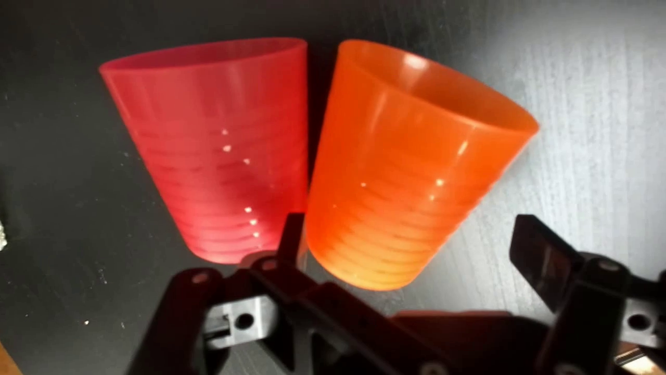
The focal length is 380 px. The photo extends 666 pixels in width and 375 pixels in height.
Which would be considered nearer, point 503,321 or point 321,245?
point 503,321

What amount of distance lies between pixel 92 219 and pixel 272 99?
17.0 centimetres

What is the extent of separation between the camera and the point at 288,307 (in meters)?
0.095

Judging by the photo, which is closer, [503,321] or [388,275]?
[503,321]

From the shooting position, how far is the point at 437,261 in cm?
21.1

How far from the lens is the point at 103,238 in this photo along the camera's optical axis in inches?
9.44

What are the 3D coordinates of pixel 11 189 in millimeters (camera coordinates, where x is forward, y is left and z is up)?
(237, 201, 0)

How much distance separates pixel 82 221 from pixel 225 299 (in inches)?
7.09

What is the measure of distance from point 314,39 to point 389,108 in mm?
86

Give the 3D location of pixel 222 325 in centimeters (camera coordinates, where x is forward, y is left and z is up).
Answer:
(11.2, 3.3, -4.0)

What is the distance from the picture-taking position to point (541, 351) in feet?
0.243

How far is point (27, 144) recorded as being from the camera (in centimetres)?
22.3

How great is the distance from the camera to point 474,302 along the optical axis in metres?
0.217

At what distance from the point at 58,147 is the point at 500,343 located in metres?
0.246

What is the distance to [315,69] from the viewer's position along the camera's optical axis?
18.4 centimetres

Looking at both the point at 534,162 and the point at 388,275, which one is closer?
the point at 388,275

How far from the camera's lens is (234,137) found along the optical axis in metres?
0.134

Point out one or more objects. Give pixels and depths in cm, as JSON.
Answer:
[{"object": "pink cup", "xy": [223, 136], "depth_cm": 13.3}, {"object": "orange cup", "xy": [400, 172], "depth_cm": 12.0}]
